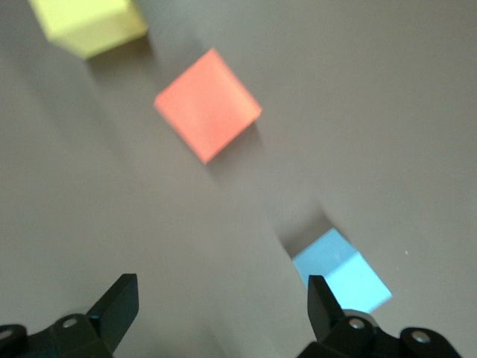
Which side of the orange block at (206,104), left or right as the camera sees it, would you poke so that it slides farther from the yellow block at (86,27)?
left
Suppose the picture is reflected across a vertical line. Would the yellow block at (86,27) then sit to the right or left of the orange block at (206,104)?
right
